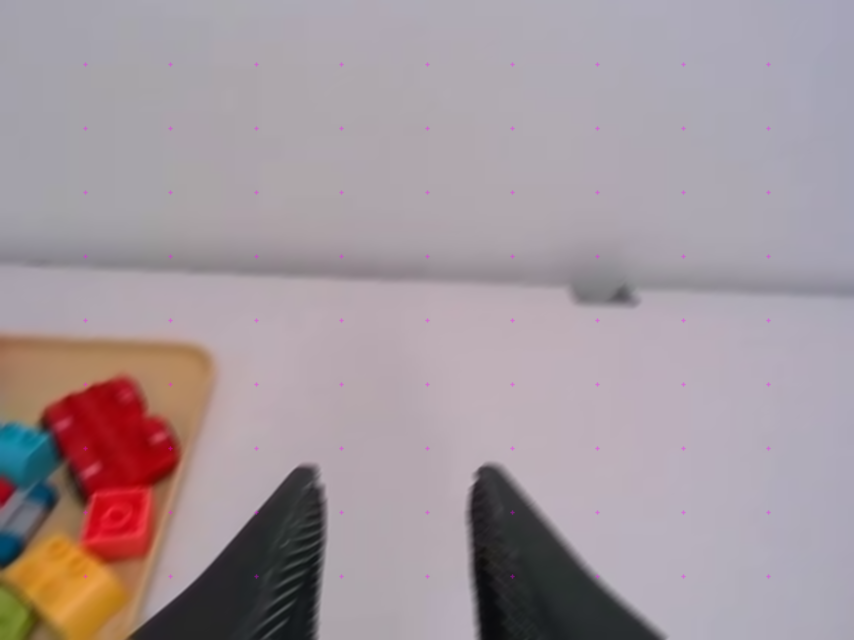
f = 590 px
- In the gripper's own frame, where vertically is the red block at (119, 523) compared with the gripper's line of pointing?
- Down 187 mm.
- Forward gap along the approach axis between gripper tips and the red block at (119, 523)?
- 160 mm.
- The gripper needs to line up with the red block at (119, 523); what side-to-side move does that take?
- Left 152 mm.
